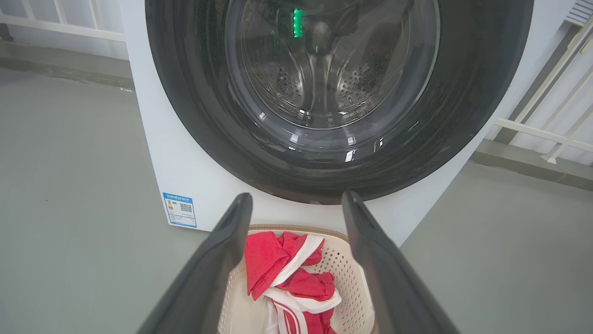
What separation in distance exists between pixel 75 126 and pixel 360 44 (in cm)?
105.7

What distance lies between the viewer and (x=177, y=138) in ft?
1.408

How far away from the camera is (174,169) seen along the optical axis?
47.8 cm

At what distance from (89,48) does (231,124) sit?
1.177m

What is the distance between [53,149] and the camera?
0.721 metres

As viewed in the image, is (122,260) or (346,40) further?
(122,260)

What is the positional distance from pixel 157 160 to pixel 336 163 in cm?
36.6

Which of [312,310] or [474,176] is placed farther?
[474,176]

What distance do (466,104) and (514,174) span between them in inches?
47.24

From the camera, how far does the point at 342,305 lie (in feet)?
1.541

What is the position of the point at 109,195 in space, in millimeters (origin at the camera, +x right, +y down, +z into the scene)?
(-542, 101, 636)

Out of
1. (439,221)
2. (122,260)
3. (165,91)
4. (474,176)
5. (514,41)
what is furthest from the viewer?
(474,176)

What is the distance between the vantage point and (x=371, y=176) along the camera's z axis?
1.305ft

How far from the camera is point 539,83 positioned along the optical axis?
40.82 inches

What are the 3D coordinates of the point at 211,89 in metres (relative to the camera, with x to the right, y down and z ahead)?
(-0.132, -0.111, 0.350)

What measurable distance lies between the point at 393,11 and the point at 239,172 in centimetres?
34.7

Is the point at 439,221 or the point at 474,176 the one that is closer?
the point at 439,221

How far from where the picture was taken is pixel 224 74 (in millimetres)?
354

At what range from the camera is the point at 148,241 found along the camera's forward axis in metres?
0.559

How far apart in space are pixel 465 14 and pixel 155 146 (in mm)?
540

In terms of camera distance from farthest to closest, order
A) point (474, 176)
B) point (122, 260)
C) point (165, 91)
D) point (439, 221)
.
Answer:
point (474, 176), point (439, 221), point (122, 260), point (165, 91)

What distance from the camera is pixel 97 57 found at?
1045 millimetres

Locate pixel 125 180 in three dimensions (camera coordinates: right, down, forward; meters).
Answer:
(-0.531, 0.062, 0.689)
